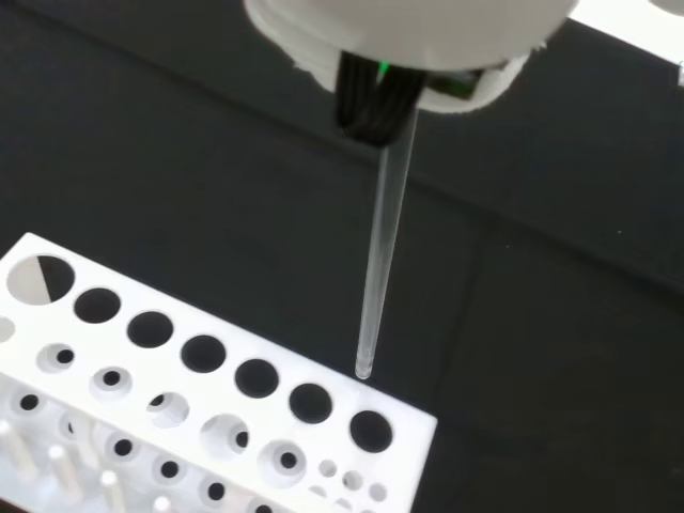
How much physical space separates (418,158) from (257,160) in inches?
5.64

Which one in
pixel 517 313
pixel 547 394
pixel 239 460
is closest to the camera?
pixel 239 460

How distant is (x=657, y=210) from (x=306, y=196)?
327 mm

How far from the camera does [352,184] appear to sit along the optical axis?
540 millimetres

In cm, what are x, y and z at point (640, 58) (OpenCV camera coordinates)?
(33.8, -22.8, 75.3)

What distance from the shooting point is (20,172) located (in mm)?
478

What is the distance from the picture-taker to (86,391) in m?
0.303

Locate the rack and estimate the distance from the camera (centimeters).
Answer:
(214, 406), 31.1 centimeters

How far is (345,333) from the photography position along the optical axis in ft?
1.494

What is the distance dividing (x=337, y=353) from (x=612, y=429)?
19.8 centimetres

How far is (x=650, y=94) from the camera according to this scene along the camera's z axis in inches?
28.05

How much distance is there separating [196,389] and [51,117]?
0.307m

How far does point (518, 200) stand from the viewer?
0.571 m

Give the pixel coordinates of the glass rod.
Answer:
(382,247)

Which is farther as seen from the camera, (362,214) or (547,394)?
(362,214)

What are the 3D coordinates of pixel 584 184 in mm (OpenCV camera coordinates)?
(219, -67, 601)

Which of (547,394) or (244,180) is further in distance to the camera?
(244,180)

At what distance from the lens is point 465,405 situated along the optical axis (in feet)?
1.453

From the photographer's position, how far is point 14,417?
0.376 meters
